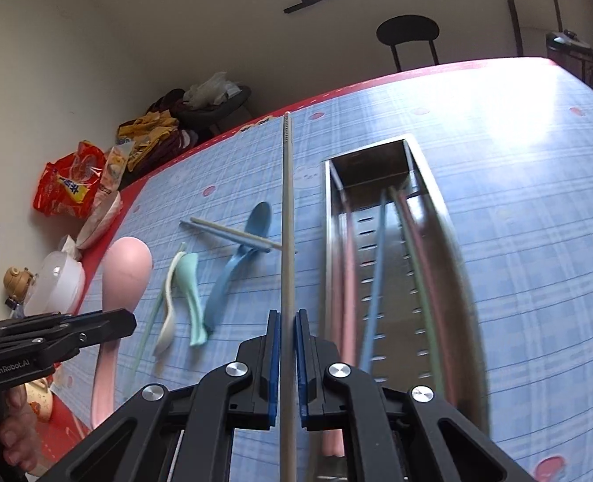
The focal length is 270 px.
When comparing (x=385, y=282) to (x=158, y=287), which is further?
(x=158, y=287)

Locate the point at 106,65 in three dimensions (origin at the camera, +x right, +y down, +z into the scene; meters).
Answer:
(-0.871, -0.831, 0.825)

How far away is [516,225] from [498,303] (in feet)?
0.246

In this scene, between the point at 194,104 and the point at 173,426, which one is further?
the point at 194,104

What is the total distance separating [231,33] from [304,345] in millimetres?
1300

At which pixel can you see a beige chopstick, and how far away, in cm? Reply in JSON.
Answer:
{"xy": [287, 219], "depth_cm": 14.2}

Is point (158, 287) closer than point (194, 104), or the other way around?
point (158, 287)

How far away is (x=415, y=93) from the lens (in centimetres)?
36.0

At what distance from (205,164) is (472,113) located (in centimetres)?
49.0

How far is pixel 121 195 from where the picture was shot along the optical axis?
727 millimetres

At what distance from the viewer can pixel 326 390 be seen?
0.074 metres

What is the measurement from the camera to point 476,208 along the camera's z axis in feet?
0.665

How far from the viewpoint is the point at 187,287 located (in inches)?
11.26

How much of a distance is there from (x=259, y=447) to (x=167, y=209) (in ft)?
1.441

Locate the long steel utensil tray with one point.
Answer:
[439,248]

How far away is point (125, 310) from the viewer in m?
0.146

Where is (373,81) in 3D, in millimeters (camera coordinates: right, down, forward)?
(153, -312, 449)

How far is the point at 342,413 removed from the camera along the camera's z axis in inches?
2.56

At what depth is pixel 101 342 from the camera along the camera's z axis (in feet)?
0.413
